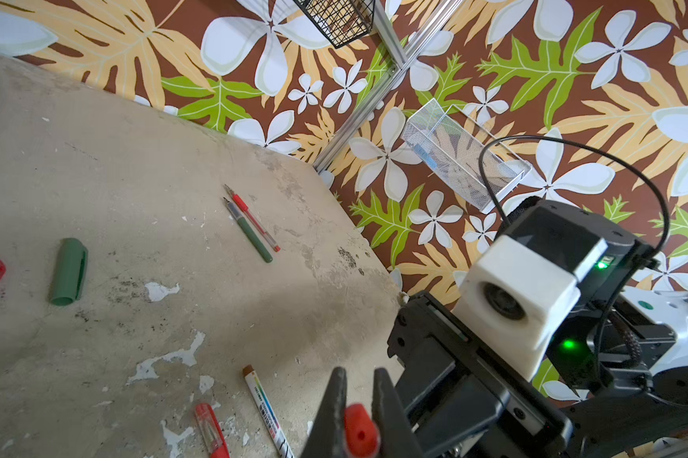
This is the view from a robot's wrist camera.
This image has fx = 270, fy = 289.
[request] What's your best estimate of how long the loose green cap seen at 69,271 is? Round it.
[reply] ~0.06 metres
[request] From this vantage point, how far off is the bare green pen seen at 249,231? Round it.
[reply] ~0.41 metres
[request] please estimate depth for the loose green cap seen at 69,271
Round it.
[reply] ~0.21 metres
